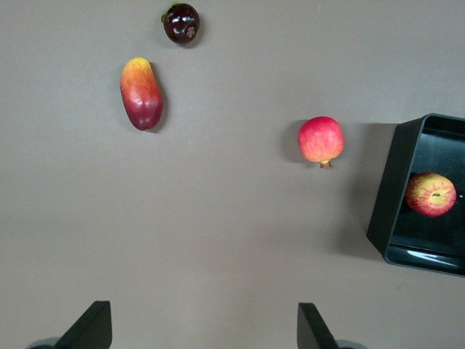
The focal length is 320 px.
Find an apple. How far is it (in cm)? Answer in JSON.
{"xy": [431, 194], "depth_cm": 52.2}
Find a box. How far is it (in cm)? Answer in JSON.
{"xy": [386, 197], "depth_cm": 55.0}
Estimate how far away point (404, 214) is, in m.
0.596
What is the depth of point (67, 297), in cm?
67.5
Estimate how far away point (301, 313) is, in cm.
14.1
